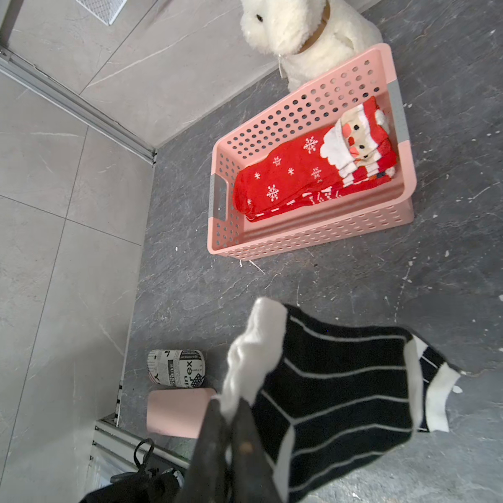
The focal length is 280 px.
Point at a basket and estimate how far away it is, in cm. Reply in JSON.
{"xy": [378, 208], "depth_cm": 30.1}
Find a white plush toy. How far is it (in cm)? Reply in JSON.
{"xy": [305, 34], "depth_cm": 33.1}
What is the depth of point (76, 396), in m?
0.670
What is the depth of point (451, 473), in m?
0.275
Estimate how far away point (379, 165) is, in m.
0.355
